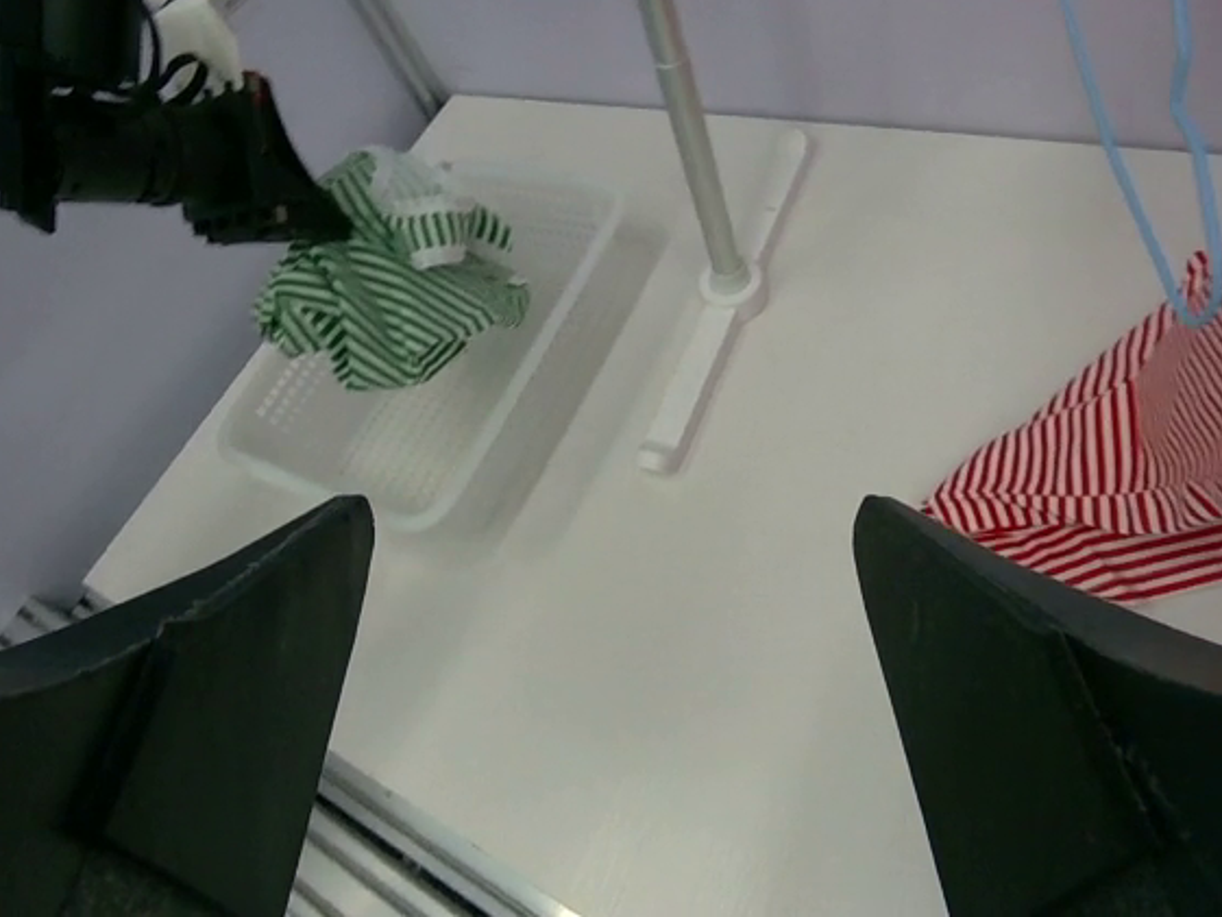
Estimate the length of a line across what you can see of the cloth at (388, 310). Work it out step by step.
True size ≈ 16.0 cm
Edge pixels: (349, 386), (455, 185)
Size in pixels = sqrt((455 - 349)^2 + (386 - 185)^2) = 227 px
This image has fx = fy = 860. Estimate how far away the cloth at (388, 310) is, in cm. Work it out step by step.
Distance from the camera = focal length * true size / size in pixels = 860 * 16.0 / 227 = 60.6 cm
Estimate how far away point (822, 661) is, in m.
0.560
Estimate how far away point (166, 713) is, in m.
0.083
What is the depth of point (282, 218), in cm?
52.6
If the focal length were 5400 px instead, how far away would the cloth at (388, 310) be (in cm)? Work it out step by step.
Distance from the camera = focal length * true size / size in pixels = 5400 * 16.0 / 227 = 380.6 cm
